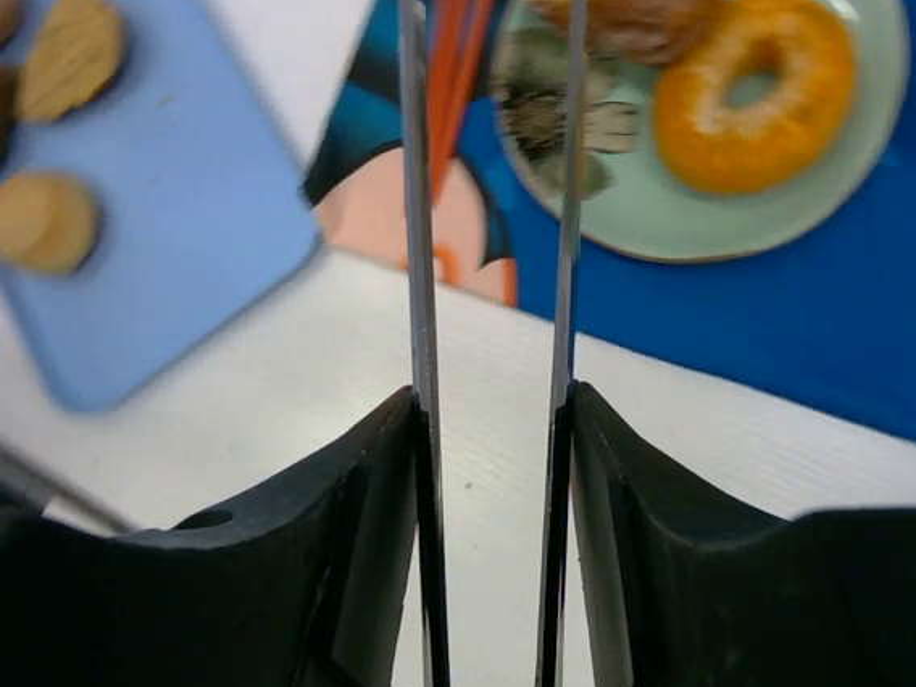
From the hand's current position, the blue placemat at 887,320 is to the right.
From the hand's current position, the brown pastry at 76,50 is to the left.
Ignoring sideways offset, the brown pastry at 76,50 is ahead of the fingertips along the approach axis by 318mm.
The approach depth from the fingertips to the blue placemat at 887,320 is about 109mm.
